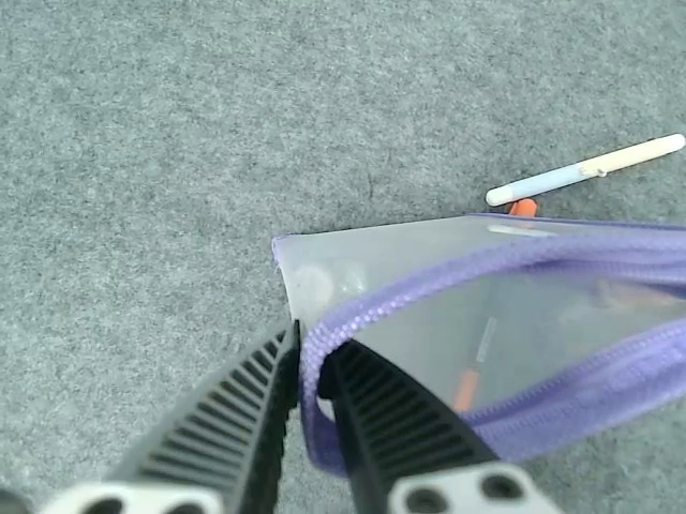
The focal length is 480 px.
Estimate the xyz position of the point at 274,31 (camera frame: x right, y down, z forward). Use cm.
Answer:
(-4.5, -15.3, 32.9)

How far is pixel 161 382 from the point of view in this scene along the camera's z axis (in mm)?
288

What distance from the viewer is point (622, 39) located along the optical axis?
34.2 cm

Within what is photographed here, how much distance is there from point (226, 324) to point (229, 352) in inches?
0.66

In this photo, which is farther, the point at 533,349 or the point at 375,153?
the point at 375,153

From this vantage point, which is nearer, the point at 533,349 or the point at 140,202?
the point at 533,349

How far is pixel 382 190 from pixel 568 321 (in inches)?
5.40

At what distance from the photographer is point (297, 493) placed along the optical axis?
0.282 metres

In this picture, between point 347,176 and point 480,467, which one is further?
point 347,176

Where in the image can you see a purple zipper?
(557, 258)

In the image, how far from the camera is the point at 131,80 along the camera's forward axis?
318 millimetres

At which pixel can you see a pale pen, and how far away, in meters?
[584, 172], 0.314 meters

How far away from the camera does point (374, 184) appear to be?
314 mm

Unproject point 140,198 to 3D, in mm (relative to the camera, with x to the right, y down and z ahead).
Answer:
(-126, -37, 305)

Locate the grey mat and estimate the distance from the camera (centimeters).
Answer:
(162,161), 31.0 centimeters

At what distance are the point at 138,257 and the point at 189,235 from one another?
33 mm

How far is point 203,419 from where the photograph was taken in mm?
93

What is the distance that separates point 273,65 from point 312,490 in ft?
0.882

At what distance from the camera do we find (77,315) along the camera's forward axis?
0.292 metres

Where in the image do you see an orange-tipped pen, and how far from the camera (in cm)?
(473,373), 28.3 cm

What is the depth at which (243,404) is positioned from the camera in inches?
3.86
